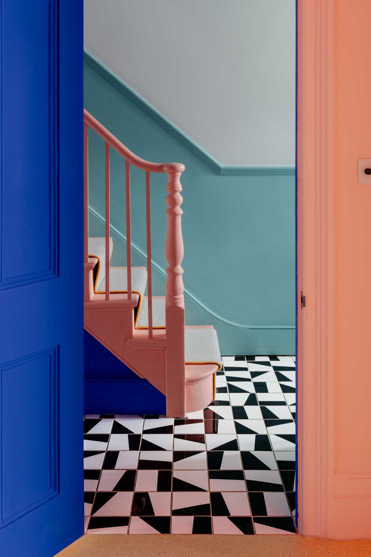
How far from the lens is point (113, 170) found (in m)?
4.43

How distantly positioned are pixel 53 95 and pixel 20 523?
1476 mm

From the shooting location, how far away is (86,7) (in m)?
4.64

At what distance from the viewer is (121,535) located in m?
2.34

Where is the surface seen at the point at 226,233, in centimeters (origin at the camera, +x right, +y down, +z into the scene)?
(34, -37, 474)

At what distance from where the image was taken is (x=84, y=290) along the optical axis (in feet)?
9.35

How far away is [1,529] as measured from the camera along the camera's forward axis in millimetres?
1962

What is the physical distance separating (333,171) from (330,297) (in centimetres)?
48

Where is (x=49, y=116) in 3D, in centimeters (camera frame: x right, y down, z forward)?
(-48, -57, 200)

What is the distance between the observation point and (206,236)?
474 centimetres

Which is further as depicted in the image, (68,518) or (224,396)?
(224,396)

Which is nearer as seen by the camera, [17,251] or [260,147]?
[17,251]

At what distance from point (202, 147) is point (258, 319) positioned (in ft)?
4.91

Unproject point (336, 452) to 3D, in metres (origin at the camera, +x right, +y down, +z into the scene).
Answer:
(0.58, 0.67, 2.28)

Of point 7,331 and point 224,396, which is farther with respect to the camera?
point 224,396

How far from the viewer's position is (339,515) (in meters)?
2.29

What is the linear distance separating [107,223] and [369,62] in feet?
4.84

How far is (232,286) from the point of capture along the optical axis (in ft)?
15.7

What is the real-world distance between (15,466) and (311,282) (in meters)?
1.24

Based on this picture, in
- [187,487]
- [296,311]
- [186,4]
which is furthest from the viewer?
[186,4]

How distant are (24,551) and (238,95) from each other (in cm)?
371

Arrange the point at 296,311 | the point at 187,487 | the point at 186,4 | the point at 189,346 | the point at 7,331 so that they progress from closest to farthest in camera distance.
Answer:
the point at 7,331 → the point at 296,311 → the point at 187,487 → the point at 189,346 → the point at 186,4

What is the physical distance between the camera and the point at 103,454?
122 inches
